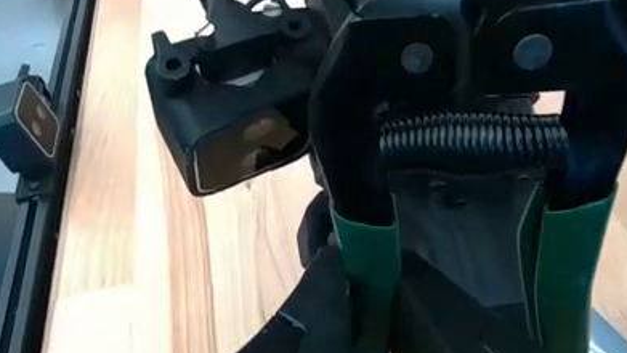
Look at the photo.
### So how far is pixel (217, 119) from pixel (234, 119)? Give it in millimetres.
My estimate is 5 mm.

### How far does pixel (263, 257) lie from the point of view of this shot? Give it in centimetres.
Somewhere near 31.2 cm.

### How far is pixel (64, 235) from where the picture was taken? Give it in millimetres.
Depth: 342 mm.

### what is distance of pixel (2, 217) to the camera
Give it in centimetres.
Pixel (2, 217) sits about 63.1 cm away.

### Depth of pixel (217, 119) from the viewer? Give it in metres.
About 0.151 m.

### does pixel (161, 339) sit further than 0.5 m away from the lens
no

